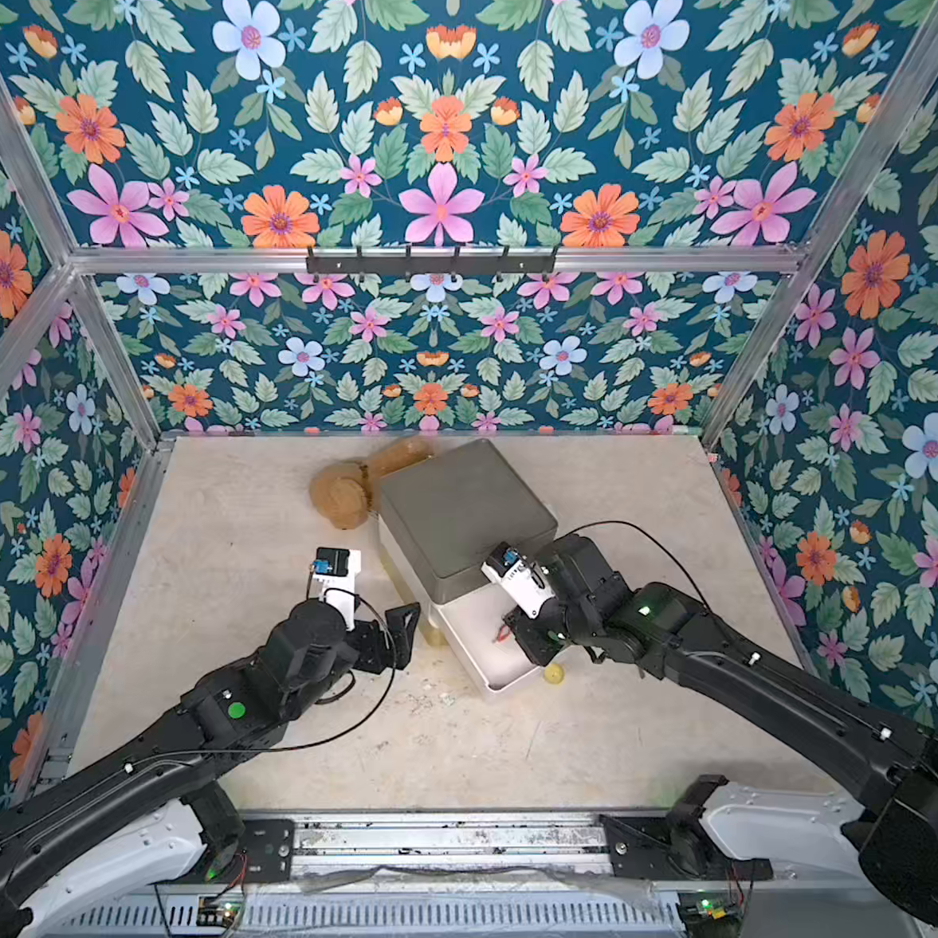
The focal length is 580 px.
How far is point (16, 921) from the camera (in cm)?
46.1
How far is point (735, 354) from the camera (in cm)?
111.7
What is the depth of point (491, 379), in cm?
116.6
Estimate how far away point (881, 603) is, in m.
0.839
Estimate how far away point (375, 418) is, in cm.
124.5
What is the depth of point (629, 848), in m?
0.745
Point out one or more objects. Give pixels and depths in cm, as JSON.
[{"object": "brown plush teddy bear", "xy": [347, 492], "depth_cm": 99.3}, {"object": "aluminium front rail", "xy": [373, 874], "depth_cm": 73.6}]
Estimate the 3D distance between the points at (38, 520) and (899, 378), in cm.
127.4
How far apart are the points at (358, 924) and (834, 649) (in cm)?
81.7
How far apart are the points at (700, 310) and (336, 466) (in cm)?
71.3
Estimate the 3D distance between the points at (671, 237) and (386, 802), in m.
0.959
